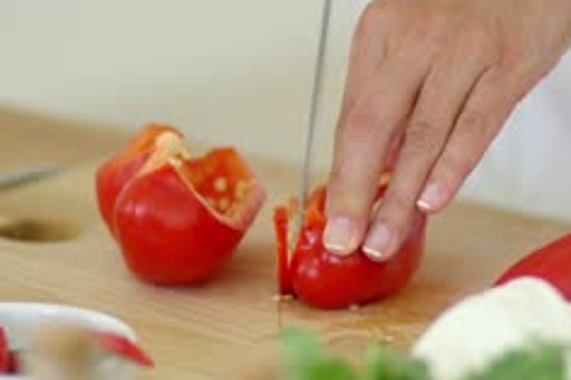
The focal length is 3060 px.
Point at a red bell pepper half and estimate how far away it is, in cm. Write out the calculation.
Pixel: (177, 206)
Opposite edges: (97, 177), (245, 231)
Apparent size = √((245 - 97)² + (231 - 177)²) = 158 px
Actual size ≈ 8.7 cm
Distance from the camera = focal length × actual size / apparent size = 3060 × 8.7 / 158 = 168.5 cm
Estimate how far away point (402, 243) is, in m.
1.71
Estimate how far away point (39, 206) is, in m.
1.85
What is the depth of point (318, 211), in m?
1.72
